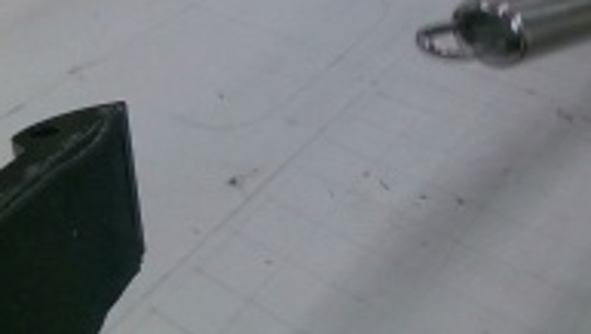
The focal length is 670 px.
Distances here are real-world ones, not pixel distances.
What's the straight distance from the spot at (56, 93) over to the spot at (335, 136)? A rough figure will do. 135 mm
What's the distance to the spot at (390, 19) from the camera position? A rough figure will do. 353 mm
How far away does the spot at (56, 93) sit from the point where this was shot? A rough figure will do. 325 mm
Farther one, the spot at (157, 35) or the spot at (179, 105)? the spot at (157, 35)
Which is closer to the camera if you compare the spot at (310, 38) and the spot at (335, 136)? the spot at (335, 136)
If you measured straight from the spot at (356, 261) to the spot at (157, 35) with a ruler, what would you get? A rough figure will do. 185 mm
Tell me the distance from the viewpoint to the spot at (356, 261). A rough figure will do. 235 mm
